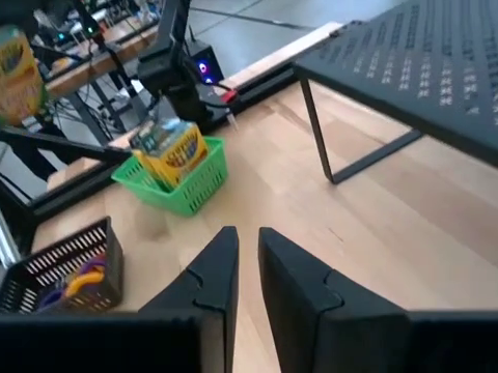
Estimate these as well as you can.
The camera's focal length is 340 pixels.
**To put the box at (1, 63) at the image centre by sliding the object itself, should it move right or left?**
Right.

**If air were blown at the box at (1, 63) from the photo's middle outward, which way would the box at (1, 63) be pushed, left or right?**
Left.

